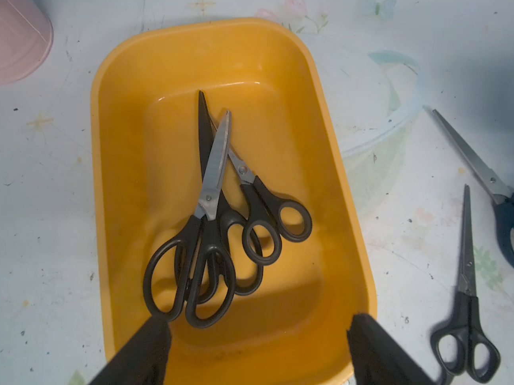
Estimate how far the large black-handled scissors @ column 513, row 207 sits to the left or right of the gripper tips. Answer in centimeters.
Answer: 22.9 cm right, approximately.
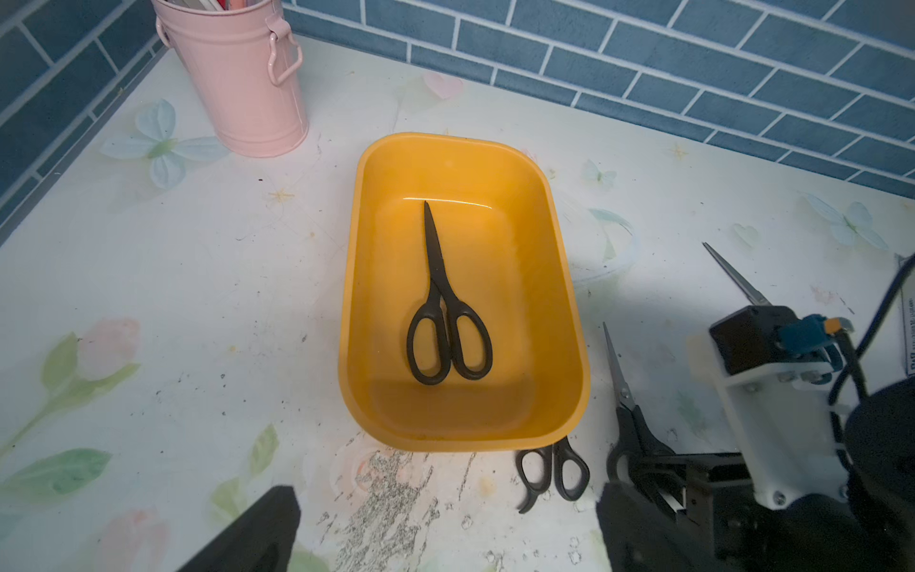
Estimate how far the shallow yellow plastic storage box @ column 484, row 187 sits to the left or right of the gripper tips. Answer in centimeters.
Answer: 3.6 cm right, approximately.
